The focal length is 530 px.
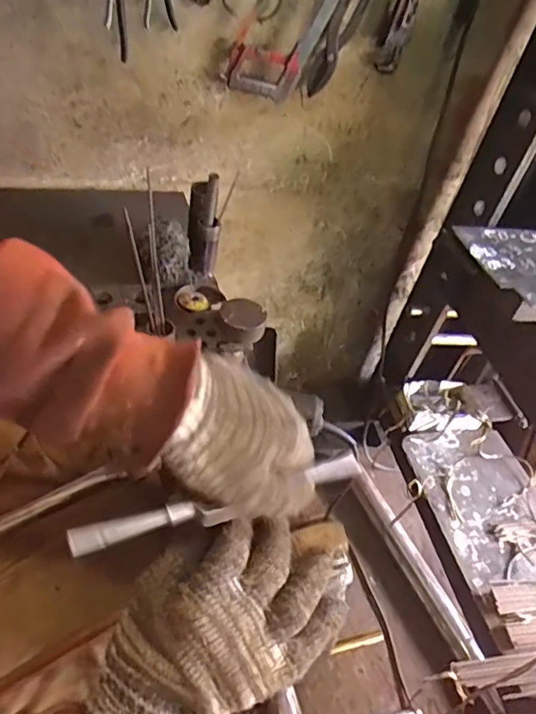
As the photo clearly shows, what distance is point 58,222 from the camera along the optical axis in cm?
89.7

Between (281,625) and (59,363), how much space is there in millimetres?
217

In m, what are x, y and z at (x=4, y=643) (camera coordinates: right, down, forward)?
(-0.245, 0.267, 0.489)

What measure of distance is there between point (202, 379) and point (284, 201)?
97.7 centimetres

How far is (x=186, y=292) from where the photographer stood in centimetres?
87.1

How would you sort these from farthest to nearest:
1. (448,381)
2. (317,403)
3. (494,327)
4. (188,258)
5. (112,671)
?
(448,381) → (494,327) → (188,258) → (317,403) → (112,671)

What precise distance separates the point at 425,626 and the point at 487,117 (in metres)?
1.244

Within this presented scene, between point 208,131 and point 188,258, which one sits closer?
point 188,258

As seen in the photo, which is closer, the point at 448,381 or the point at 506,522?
the point at 506,522

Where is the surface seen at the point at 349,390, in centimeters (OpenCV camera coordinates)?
(26.0, 10.7, 167.0)

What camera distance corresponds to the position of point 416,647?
1.334 meters

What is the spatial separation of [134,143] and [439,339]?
0.814 meters

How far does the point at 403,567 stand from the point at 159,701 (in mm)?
1249

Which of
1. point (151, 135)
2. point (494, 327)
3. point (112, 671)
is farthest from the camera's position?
point (494, 327)

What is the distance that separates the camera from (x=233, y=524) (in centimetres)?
37.2

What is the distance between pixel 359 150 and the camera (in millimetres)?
1187

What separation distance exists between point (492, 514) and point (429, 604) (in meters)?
0.320

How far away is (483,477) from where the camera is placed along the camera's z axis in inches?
52.10

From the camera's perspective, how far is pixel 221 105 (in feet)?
3.277

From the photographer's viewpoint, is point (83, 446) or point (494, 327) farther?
point (494, 327)

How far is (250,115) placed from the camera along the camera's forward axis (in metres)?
1.016

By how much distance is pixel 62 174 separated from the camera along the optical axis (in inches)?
38.64

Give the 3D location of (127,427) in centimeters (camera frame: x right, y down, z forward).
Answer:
(-8.3, 4.2, 31.1)
